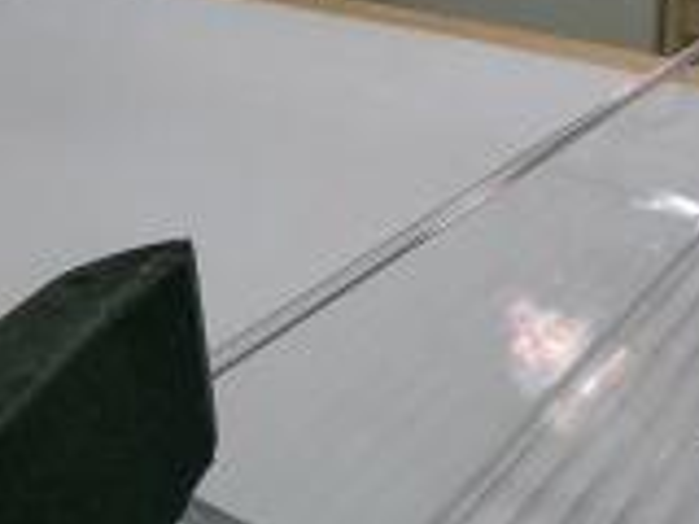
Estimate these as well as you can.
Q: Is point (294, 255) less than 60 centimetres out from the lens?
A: yep
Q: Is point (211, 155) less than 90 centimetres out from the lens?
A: yep
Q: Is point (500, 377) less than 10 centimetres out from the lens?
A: nope
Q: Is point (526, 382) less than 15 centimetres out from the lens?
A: nope
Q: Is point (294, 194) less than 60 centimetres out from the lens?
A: yep
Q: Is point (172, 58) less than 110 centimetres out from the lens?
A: yep
